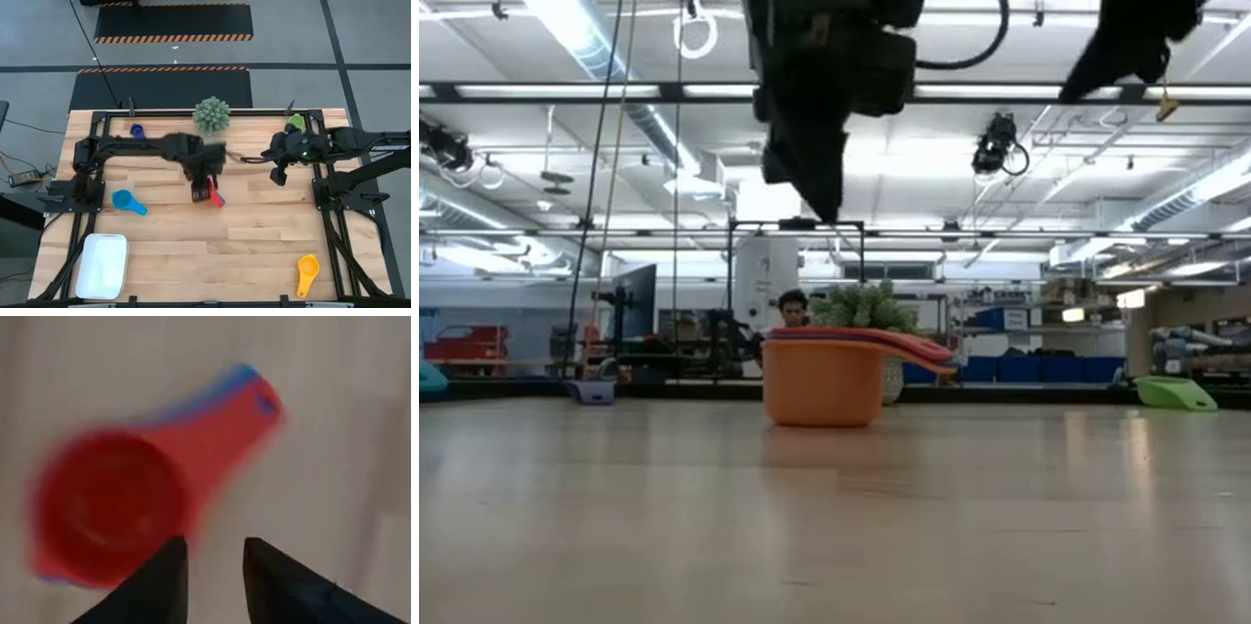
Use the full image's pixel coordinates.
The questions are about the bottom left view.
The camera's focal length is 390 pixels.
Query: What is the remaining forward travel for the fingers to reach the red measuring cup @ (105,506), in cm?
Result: 12.2cm.
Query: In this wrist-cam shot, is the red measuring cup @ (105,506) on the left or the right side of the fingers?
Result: Left.
